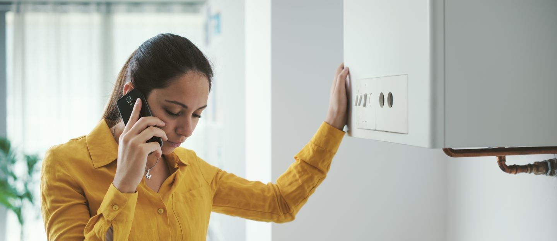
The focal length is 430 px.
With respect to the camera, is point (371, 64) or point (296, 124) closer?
point (371, 64)

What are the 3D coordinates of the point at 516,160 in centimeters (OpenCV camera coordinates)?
(54, 9, 96)

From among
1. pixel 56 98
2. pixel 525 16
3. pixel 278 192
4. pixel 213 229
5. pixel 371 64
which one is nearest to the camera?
pixel 525 16

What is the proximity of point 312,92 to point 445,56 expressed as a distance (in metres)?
0.78

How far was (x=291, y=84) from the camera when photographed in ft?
4.46

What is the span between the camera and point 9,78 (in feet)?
12.0

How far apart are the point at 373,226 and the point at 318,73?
0.53 meters

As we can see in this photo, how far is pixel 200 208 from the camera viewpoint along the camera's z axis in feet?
3.44

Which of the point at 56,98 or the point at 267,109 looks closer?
the point at 267,109

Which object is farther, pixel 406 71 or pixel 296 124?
pixel 296 124

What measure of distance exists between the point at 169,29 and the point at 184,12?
229mm

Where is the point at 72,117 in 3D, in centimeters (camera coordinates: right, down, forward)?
(-182, -3, 378)

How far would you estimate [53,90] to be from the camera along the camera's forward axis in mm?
3750

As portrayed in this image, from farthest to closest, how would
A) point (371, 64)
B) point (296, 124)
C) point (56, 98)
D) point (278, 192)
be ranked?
point (56, 98) → point (296, 124) → point (278, 192) → point (371, 64)

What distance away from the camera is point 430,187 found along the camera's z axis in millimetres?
1345

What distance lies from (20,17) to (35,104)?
2.45 feet

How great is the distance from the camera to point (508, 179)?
1.01 m

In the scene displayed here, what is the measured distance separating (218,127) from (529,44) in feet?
8.02

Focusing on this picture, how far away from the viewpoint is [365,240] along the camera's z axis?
1.40 meters

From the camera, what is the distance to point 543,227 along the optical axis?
90 centimetres

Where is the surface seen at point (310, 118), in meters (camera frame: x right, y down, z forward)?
(0.10, -0.01, 1.39)

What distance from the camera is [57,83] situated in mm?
3736

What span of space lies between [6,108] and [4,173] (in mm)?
598
